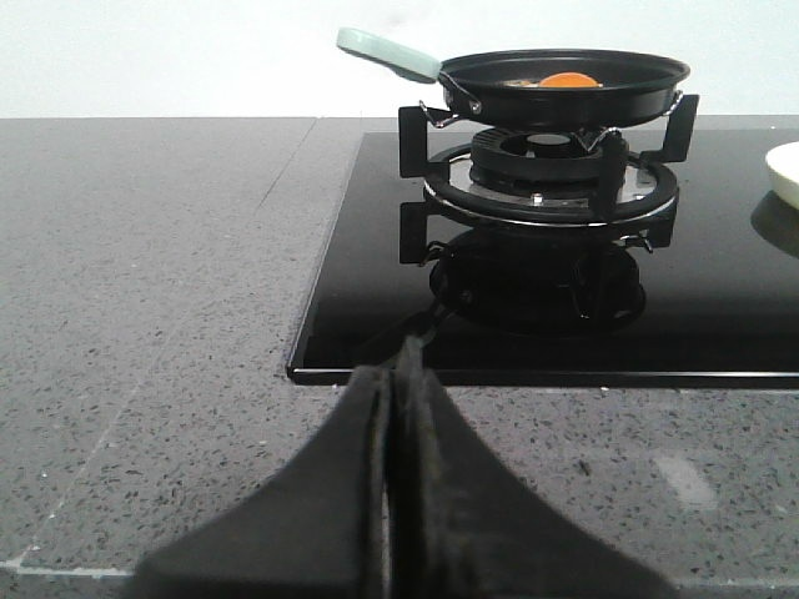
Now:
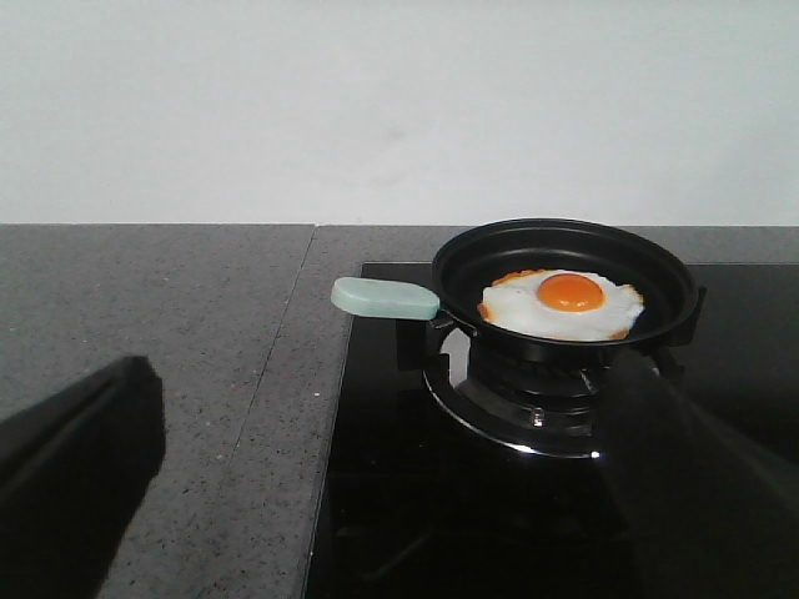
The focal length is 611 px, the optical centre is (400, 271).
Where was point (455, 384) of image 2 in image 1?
[456, 186]
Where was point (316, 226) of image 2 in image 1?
[318, 118]
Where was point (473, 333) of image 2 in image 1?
[476, 108]
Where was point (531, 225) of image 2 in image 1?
[529, 57]
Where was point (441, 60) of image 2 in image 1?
out of view
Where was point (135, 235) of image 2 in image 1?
[140, 122]
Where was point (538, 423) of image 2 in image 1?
[538, 204]
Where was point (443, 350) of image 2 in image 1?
[445, 167]
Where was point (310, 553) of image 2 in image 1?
[317, 281]
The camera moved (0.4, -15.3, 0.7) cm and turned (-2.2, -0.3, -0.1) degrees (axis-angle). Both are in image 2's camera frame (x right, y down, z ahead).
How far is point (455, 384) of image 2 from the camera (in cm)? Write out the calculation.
In image 1: (456, 186)
Lens distortion: small
Without the rotation = (456, 186) rotated by (2.2, 0.3, 0.1) degrees = (460, 162)
Parallax in y = 162 - 384 = -222 px
Pixels from centre = 162 - 271 = -109 px
Depth = (focal length * move down - pixels from centre * move ahead) / parallax = (611 * (-15.3) - (-109) * 0.7) / (-222) = (-9348.3 - (-76.3)) / (-222) = -9272 / (-222) = 41.8 cm
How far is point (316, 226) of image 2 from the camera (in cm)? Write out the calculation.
In image 1: (318, 118)
Lens distortion: small
Without the rotation = (318, 118) rotated by (2.2, 0.3, 0.1) degrees = (321, 93)
Parallax in y = 93 - 226 = -133 px
Pixels from centre = 93 - 271 = -178 px
Depth = (focal length * move down - pixels from centre * move ahead) / parallax = (611 * (-15.3) - (-178) * 0.7) / (-133) = (-9348.3 - (-124.6)) / (-133) = -9223.7 / (-133) = 69.4 cm
